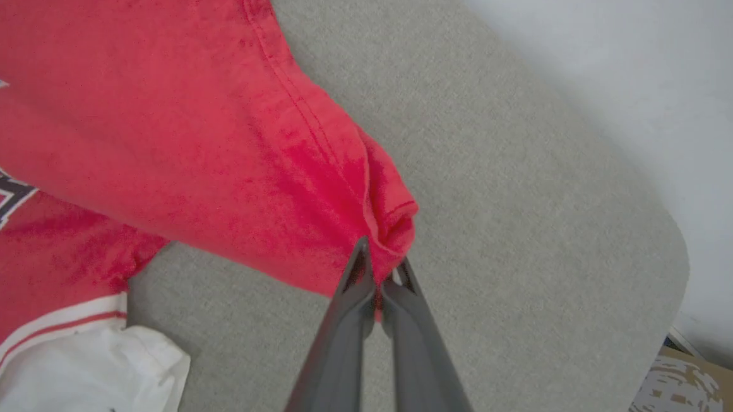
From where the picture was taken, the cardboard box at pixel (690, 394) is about 488 mm away.
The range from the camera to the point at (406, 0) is 251 mm.
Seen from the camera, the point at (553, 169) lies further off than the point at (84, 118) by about 81 mm.
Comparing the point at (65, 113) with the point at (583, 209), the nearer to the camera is the point at (65, 113).
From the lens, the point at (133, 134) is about 189 mm away.
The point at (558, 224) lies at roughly 261 mm from the camera.
